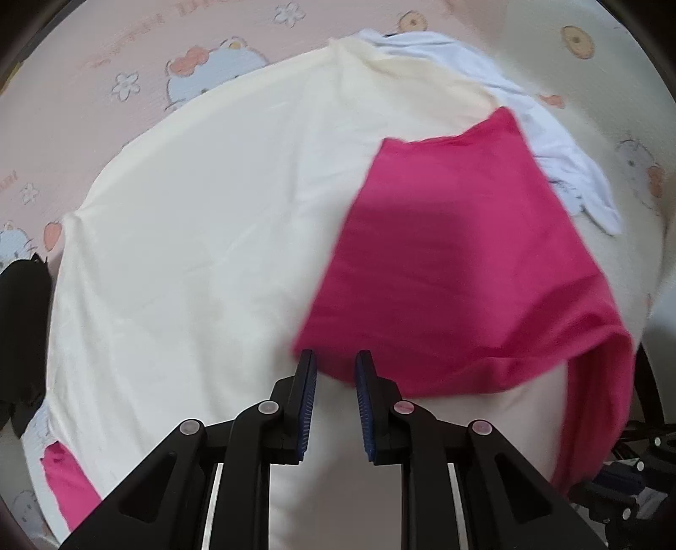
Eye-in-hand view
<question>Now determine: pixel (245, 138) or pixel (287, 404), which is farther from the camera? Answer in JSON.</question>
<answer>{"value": "pixel (245, 138)"}</answer>
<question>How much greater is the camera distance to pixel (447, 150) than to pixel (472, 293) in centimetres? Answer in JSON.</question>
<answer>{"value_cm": 4.6}</answer>
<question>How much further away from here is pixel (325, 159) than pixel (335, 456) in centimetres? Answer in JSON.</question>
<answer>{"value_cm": 8.5}</answer>
